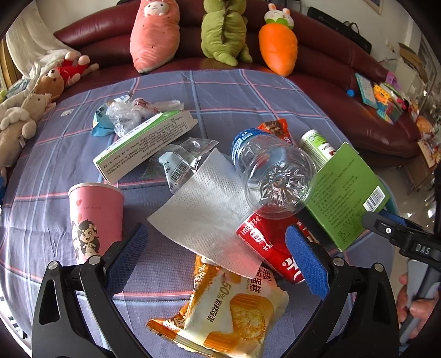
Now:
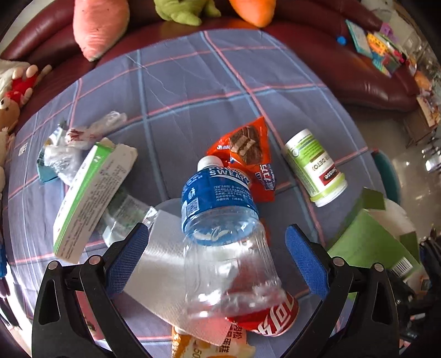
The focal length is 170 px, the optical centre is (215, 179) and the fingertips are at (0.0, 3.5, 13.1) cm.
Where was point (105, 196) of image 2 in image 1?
[168, 138]
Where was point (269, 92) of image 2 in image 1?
[288, 114]
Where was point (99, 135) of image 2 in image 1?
[161, 111]
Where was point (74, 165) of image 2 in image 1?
[134, 121]
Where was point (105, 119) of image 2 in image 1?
[167, 103]
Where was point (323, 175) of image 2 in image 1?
[330, 152]
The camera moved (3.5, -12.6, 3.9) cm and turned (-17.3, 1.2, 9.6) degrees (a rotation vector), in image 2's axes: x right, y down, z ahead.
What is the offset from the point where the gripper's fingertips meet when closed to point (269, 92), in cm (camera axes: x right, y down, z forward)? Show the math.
Same point in image 1: (288, 114)
Lens distortion: large, but it has little effect on this depth
With the camera's turn undone = (288, 114) rotated by (17.3, -1.2, -9.6) degrees = (279, 32)
Disparity in y = 32 - 92 = -60 px
Pixels from centre = 32 - 179 = -147 px
Depth = (focal length · move down - pixels from centre · move ahead) / disparity = (170 · (-12.6) - (-147) · 3.9) / (-60) = (-2142 - (-573.3)) / (-60) = -1568.7 / (-60) = 26.1 cm
Right of the camera ≈ 9.6 cm
Down from the camera ≈ -15.4 cm
From the fingertips = (right, down, depth) - fingertips = (9.6, -15.4, 26.1) - (0.0, 3.5, 13.1) = (9.6, -18.9, 13.0) cm
Between the fingers? no
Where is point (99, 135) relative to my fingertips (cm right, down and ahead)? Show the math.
Same point in image 1: (161, 111)
Lens distortion: large, but it has little effect on this depth
With the camera's turn undone = (161, 111) rotated by (17.3, -1.2, -9.6) degrees = (129, 54)
Disparity in y = 54 - 135 = -81 px
Pixels from centre = 54 - 179 = -125 px
Depth = (focal length · move down - pixels from centre · move ahead) / disparity = (170 · (-12.6) - (-125) · 3.9) / (-81) = (-2142 - (-487.5)) / (-81) = -1654.5 / (-81) = 20.4 cm
Right of the camera ≈ -17.3 cm
Down from the camera ≈ -6.5 cm
From the fingertips = (right, down, depth) - fingertips = (-17.3, -6.5, 20.4) - (0.0, 3.5, 13.1) = (-17.3, -10.0, 7.3) cm
Between the fingers? no
